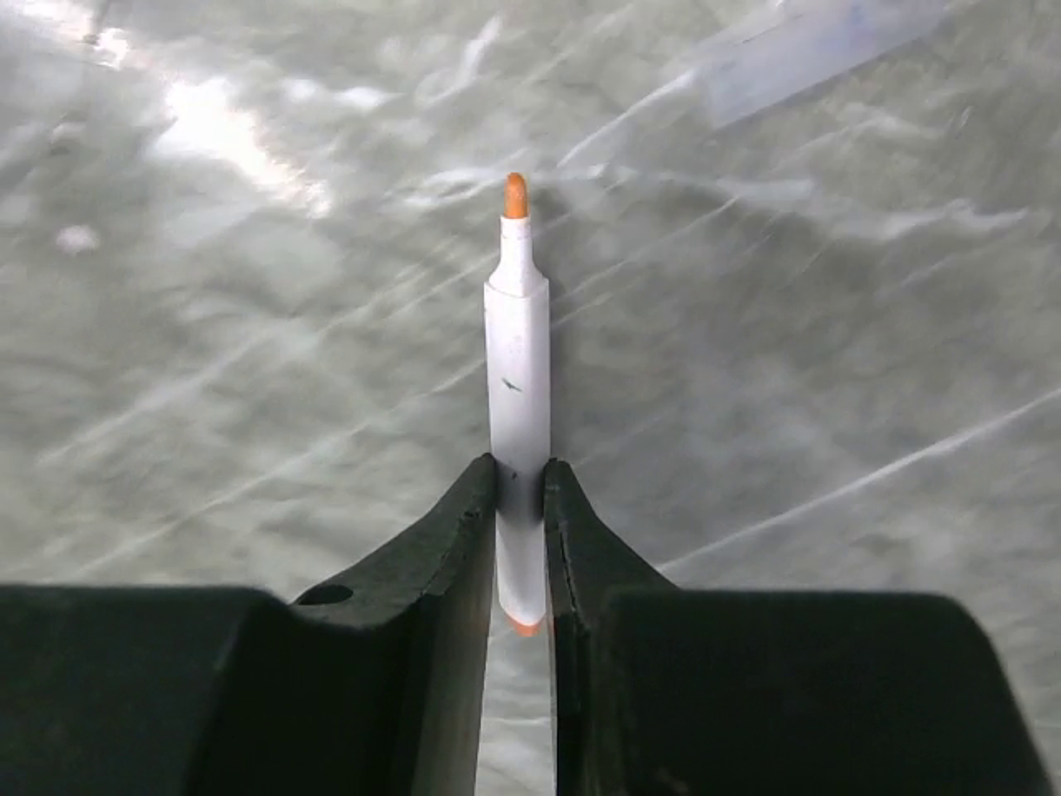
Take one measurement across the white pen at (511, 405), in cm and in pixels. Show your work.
True size ≈ 1.3 cm
Opposite edges: (489, 405), (549, 405)
Size in the image = 549 − 489 = 60 px
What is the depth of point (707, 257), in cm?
13.4
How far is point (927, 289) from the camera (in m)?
0.138
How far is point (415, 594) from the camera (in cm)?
7.6
